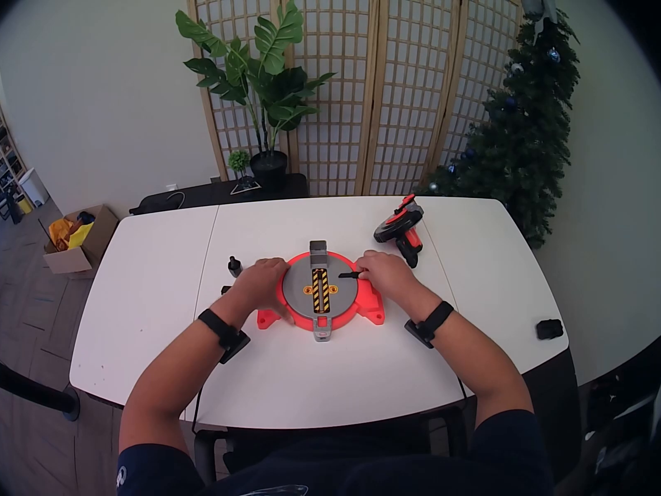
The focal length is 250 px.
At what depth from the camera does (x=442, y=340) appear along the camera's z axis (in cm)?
34.9

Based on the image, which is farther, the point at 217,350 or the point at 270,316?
the point at 270,316

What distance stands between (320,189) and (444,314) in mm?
1174

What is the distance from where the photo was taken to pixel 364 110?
1.087 m

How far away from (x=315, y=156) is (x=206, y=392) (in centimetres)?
116.6

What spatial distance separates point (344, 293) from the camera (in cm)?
49.8

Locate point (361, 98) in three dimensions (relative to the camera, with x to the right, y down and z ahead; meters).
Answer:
(0.155, -0.702, 1.041)

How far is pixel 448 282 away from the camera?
1.885 feet

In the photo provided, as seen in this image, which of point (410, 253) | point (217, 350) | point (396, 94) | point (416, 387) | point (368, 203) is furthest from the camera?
point (396, 94)

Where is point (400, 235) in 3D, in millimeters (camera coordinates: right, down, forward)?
(156, -29, 553)

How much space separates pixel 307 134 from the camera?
1169 millimetres

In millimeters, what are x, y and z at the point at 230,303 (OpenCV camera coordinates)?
(-151, 85, 357)

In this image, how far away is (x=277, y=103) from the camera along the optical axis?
0.810 metres

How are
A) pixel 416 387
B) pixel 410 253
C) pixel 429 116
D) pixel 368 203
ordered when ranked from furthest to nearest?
1. pixel 429 116
2. pixel 368 203
3. pixel 410 253
4. pixel 416 387

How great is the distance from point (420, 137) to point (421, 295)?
1122mm

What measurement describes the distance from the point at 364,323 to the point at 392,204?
0.390 metres

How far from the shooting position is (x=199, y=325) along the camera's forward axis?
323 mm

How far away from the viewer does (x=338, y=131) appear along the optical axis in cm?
115.9

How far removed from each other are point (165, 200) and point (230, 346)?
1.140 metres

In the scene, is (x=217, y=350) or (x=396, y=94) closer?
(x=217, y=350)

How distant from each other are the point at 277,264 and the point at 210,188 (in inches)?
38.63

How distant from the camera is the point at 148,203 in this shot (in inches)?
42.49

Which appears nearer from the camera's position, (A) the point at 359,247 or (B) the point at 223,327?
(B) the point at 223,327
